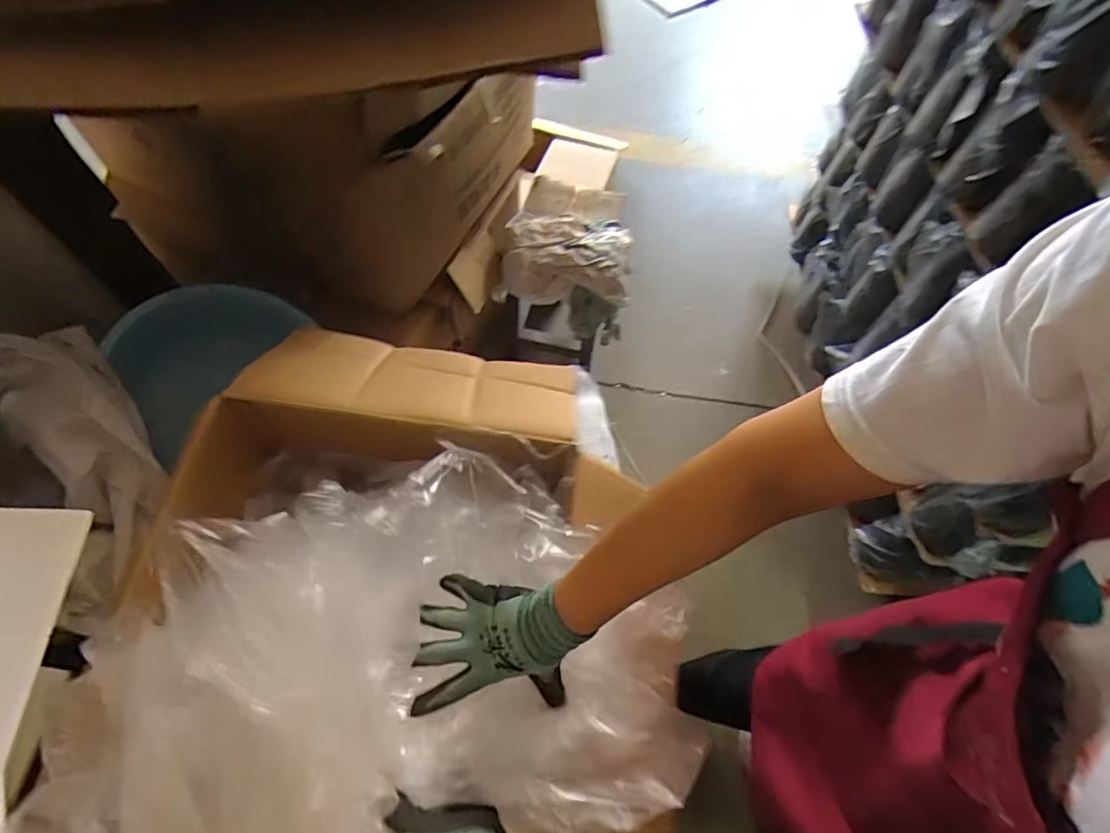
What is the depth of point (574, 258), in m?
1.244
